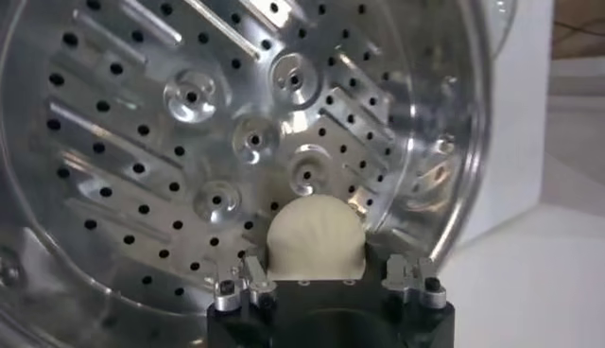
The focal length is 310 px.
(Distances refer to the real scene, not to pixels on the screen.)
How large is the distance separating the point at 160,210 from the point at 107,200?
3.2 centimetres

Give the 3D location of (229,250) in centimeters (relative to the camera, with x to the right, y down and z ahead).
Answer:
(-5.7, 5.3, 23.7)

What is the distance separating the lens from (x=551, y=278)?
19.27 inches

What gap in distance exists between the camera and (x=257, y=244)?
248 millimetres

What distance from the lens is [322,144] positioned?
0.25 meters

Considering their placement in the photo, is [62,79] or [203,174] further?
[203,174]

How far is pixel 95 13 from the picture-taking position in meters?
0.17

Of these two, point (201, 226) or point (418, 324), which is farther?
point (201, 226)

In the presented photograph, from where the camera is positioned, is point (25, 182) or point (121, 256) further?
point (121, 256)

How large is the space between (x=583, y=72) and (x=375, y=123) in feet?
4.14

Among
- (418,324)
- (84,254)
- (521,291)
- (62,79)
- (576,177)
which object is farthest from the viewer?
(576,177)

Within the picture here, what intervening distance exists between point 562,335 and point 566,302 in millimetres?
64

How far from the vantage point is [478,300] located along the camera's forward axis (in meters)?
0.48

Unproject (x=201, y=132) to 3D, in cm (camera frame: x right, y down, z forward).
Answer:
(-6.9, -3.1, 20.7)

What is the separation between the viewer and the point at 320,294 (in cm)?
15.4

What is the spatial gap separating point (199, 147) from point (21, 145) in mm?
94

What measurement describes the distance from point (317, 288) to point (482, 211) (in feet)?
1.72

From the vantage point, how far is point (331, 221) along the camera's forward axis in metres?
0.23

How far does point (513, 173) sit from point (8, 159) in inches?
27.44

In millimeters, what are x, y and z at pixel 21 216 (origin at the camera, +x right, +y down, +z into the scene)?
(-162, 21, 176)

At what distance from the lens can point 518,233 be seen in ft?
1.96

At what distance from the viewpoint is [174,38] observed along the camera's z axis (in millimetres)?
187

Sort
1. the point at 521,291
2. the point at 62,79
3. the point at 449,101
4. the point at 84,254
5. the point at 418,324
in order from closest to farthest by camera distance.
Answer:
the point at 418,324 → the point at 62,79 → the point at 84,254 → the point at 449,101 → the point at 521,291
